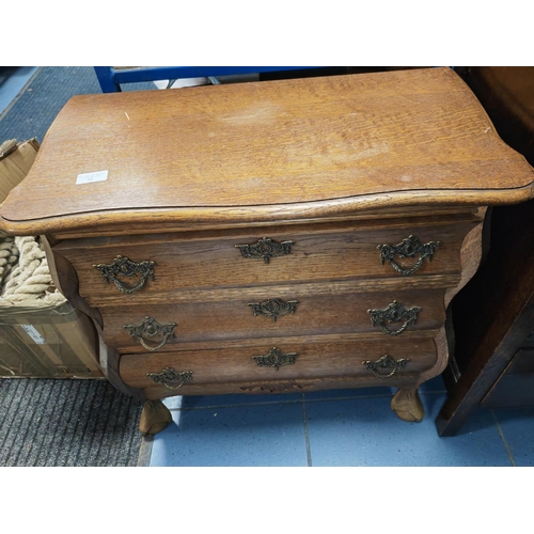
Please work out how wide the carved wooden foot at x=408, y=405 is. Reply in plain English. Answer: Around 0.064 m across.
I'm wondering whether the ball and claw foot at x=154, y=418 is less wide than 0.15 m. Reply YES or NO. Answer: YES
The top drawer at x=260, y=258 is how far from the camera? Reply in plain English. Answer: About 1.010 m.
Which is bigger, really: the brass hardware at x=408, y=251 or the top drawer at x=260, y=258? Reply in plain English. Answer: The top drawer is bigger in reality.
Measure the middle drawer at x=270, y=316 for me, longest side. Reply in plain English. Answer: About 0.626 m, I think.
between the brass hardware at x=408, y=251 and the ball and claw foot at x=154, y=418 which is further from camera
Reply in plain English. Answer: My answer is the ball and claw foot.
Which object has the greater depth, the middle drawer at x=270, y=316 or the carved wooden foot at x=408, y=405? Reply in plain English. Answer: The carved wooden foot lies farther out.
